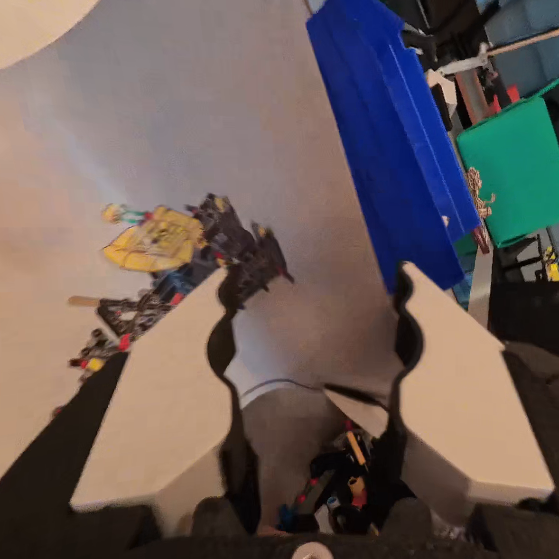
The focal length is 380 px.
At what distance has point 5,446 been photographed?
147 mm

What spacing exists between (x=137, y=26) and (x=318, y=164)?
0.284 ft

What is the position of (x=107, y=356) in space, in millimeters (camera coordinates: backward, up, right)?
(-185, -37, -78)

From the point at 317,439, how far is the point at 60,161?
233mm

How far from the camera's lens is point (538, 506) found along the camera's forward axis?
55 millimetres

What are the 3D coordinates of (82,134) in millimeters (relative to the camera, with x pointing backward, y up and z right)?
(-203, 69, -94)

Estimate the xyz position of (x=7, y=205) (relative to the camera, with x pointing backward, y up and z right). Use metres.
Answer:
(-0.177, 0.030, -0.112)

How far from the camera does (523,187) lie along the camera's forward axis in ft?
3.766

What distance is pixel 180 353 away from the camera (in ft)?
0.304

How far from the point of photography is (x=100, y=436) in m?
0.074

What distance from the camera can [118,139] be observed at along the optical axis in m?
0.192

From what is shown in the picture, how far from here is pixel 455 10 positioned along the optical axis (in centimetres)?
265.4

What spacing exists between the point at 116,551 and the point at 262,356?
0.159 m

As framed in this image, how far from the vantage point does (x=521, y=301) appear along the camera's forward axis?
1262mm

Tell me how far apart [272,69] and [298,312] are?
9.7cm

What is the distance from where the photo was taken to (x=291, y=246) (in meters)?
0.164
